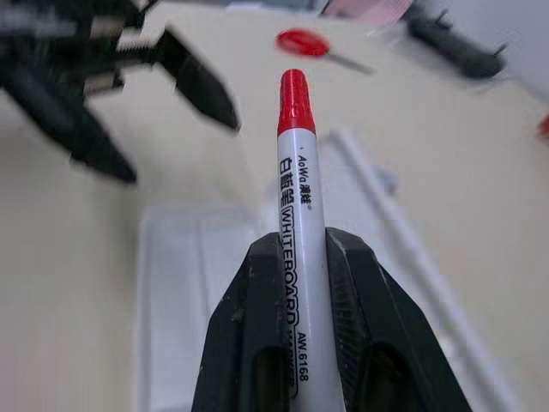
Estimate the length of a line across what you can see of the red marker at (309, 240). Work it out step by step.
Real size ≈ 1.2 cm
Edge pixels: (281, 242), (325, 239)
Size in pixels = sqrt((325 - 281)^2 + (242 - 239)^2) = 44 px
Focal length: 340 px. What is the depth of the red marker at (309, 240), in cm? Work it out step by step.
Distance from the camera = focal length * real size / size in pixels = 340 * 1.2 / 44 = 9.3 cm
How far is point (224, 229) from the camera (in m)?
0.282
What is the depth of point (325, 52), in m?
0.572
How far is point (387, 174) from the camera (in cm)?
36.6
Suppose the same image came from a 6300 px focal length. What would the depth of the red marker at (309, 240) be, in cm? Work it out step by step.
Distance from the camera = focal length * real size / size in pixels = 6300 * 1.2 / 44 = 171.8 cm
